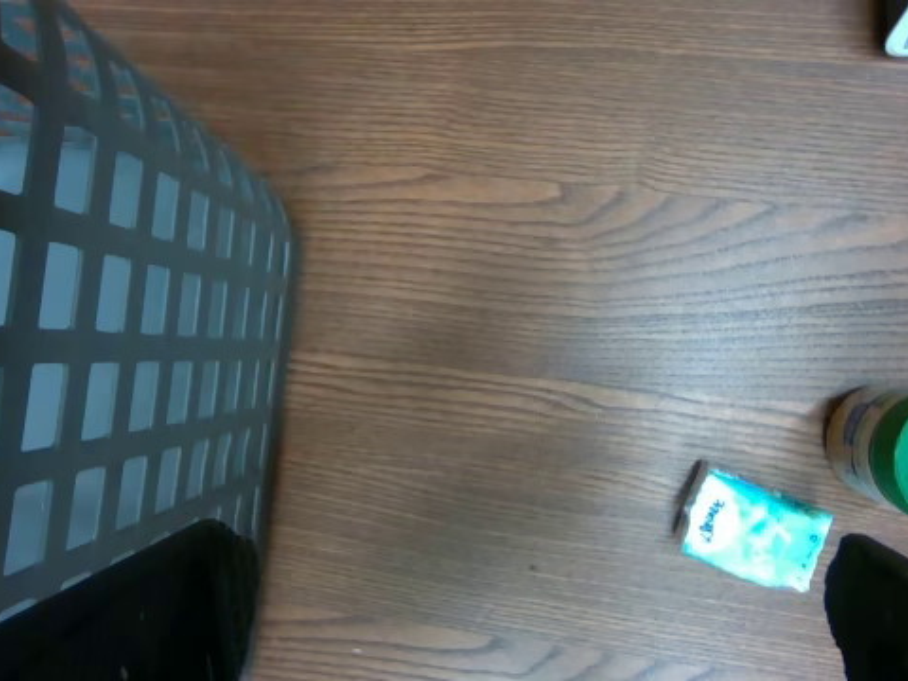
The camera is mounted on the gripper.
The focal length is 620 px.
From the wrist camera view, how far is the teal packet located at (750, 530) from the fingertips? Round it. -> 11 inches in a straight line.
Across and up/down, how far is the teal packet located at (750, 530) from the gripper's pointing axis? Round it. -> Move 5 inches right and 7 inches down.
